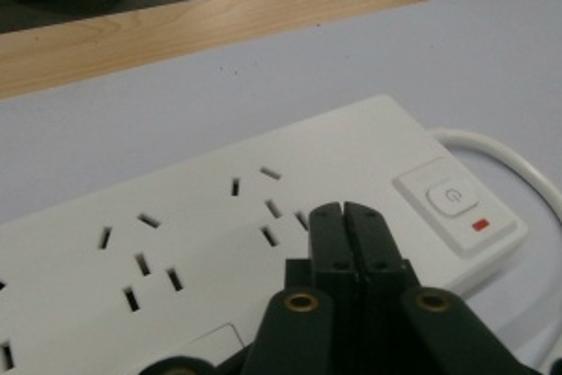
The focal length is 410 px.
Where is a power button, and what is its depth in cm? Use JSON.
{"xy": [450, 196], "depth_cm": 14.3}
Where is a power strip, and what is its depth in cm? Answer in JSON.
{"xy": [127, 278], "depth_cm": 11.6}
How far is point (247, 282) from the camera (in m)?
0.119
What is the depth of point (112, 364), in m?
0.102
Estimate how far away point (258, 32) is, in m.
0.283
